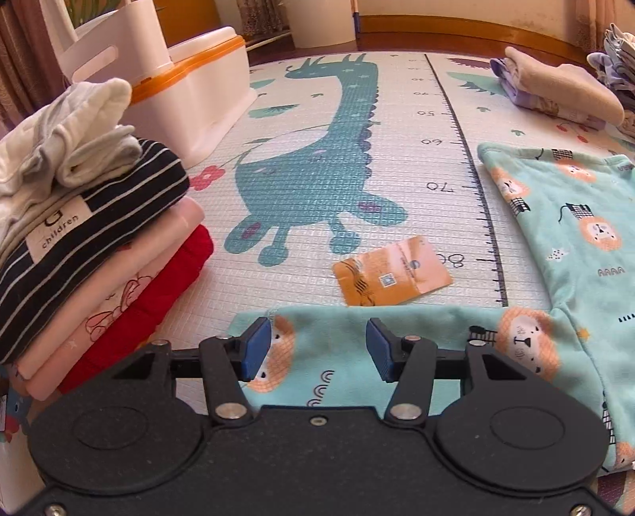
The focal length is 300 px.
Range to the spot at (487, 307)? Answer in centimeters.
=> approximately 19.9 centimeters
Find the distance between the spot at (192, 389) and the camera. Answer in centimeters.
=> approximately 19.7 centimeters
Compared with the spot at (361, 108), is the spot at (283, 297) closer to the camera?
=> yep
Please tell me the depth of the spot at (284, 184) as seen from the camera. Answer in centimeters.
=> approximately 34.2 centimeters
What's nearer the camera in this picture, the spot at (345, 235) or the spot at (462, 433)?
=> the spot at (462, 433)
